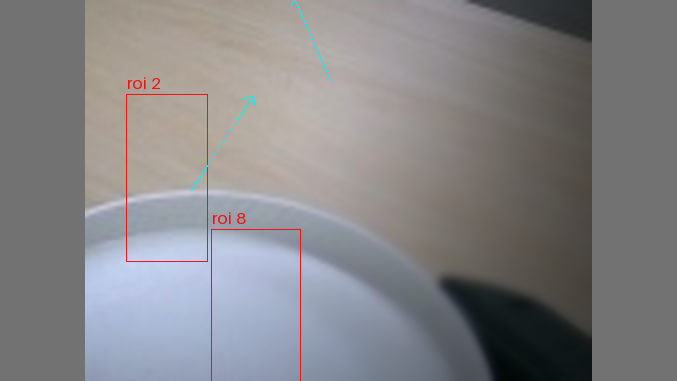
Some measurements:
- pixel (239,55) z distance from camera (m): 0.42
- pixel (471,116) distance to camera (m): 0.40
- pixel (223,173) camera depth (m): 0.35
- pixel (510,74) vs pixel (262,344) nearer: pixel (262,344)
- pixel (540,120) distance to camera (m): 0.40
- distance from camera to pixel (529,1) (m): 1.87
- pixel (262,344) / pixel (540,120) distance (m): 0.33
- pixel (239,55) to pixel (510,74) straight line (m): 0.13
